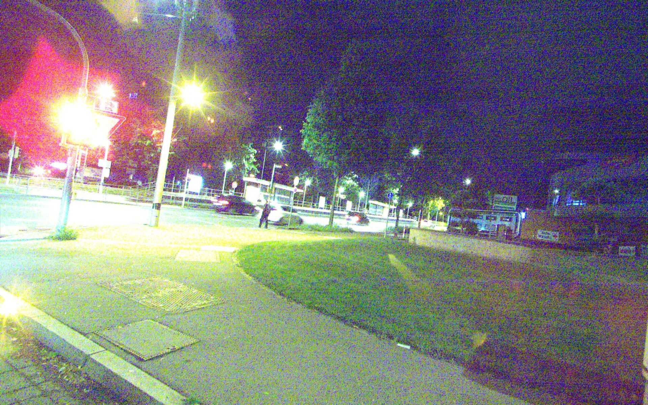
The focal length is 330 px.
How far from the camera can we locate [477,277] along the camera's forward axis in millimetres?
5945

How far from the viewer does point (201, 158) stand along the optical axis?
6448cm

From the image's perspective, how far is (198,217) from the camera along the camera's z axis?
2223 cm

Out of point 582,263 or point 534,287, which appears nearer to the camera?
point 534,287

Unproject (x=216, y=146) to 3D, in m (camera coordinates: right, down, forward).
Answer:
(-17.60, -10.13, 53.84)

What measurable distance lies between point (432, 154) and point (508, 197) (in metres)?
24.5

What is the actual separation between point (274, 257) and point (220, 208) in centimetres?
2091

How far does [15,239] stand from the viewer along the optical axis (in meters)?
7.74

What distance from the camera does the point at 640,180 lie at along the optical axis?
139ft

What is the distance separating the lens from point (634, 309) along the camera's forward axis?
5.12 m

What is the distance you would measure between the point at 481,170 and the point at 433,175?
141ft

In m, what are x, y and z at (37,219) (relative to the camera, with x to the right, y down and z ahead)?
(-10.45, 0.27, 12.10)

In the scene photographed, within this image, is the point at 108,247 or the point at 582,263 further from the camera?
the point at 582,263

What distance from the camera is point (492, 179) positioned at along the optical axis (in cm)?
7938

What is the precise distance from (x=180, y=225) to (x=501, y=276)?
1417 centimetres

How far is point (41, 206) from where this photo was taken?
52.6 ft

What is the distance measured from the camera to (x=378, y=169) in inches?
1000

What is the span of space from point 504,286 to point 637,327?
5.45 feet

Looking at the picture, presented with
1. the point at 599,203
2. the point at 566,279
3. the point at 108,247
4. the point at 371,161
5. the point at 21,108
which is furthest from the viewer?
the point at 21,108

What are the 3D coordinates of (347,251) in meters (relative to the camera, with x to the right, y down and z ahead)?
(0.50, 0.91, 7.78)

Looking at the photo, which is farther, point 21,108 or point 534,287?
point 21,108

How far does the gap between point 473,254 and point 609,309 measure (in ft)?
9.16

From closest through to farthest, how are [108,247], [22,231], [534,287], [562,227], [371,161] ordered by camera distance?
[534,287] < [108,247] < [22,231] < [371,161] < [562,227]
